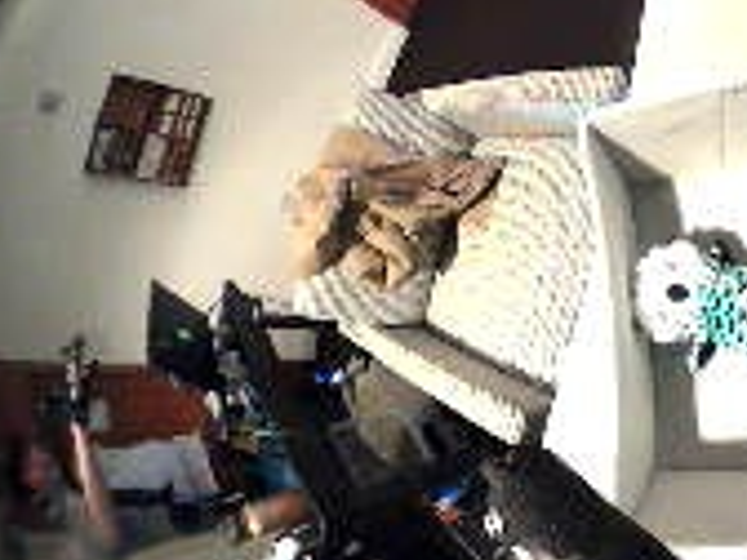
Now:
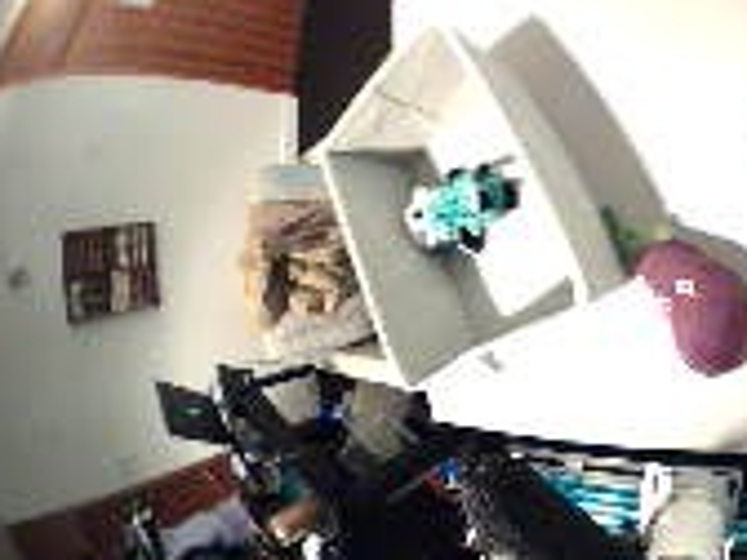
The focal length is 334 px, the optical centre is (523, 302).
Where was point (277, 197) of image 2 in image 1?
[369, 129]
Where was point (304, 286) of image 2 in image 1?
[369, 244]
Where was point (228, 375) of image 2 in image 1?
[235, 299]
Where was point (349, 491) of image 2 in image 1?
[348, 502]
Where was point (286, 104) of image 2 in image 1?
[393, 35]
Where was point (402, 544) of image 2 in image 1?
[368, 548]
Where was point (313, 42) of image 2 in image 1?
out of view
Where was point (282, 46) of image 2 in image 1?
out of view
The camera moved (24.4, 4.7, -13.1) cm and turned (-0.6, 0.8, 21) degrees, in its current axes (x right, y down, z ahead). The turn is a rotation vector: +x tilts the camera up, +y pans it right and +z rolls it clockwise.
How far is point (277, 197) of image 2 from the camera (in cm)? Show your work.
Same point in image 1: (369, 129)
Lens distortion: too large to triangulate
Estimated depth ≈ 90.3 cm
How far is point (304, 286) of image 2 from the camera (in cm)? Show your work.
Same point in image 1: (369, 244)
Lens distortion: too large to triangulate
Estimated depth ≈ 91.1 cm
